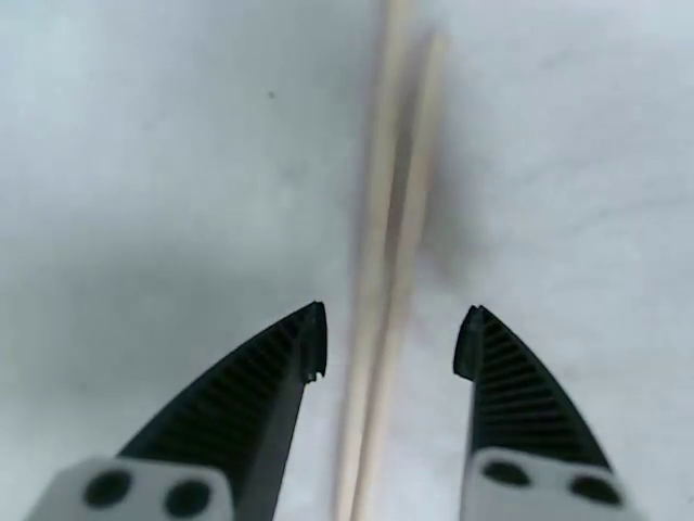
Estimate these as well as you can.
What's the depth to the counter located at (x=162, y=163)?
A. 0.141 m
B. 0.200 m
Answer: A
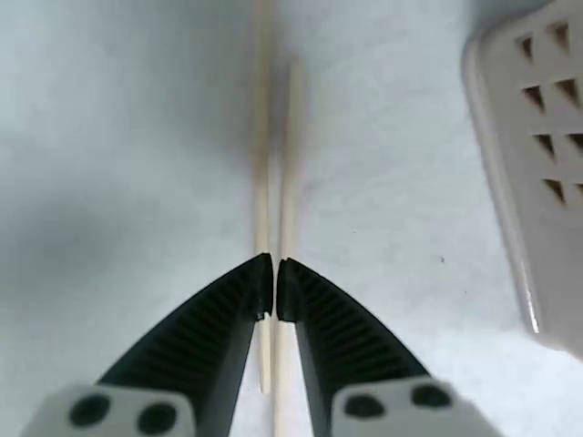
What's the depth to point (x=46, y=96)?
A. 0.243 m
B. 0.389 m
C. 0.625 m
D. 0.151 m
Answer: D
